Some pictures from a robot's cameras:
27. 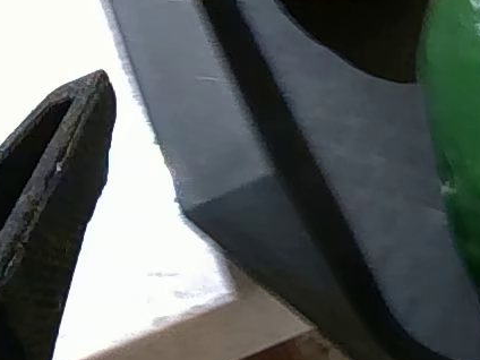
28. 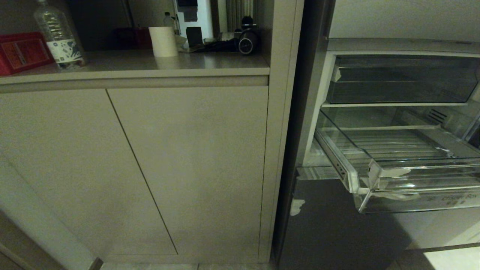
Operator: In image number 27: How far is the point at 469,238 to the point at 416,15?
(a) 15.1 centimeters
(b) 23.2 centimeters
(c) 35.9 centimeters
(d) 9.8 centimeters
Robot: d
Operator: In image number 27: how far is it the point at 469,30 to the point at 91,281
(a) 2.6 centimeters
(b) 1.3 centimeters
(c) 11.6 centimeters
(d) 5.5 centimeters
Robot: c
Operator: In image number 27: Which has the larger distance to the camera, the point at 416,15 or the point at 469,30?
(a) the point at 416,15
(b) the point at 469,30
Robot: a
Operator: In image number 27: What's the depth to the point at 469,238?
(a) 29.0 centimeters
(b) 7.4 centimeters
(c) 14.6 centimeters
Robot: c
